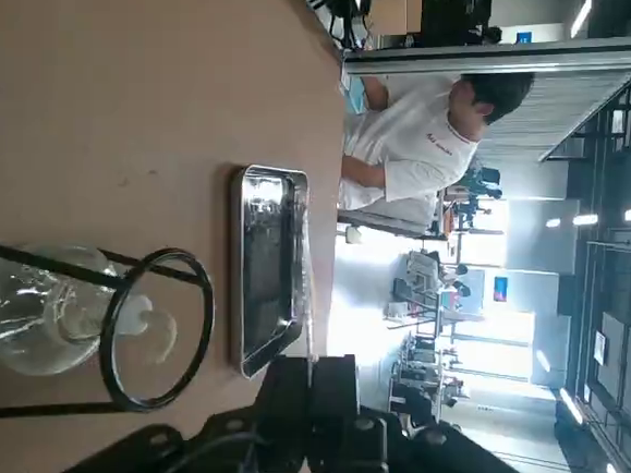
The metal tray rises 2.0 centimetres from the tabletop.
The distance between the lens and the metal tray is 58.8 centimetres.
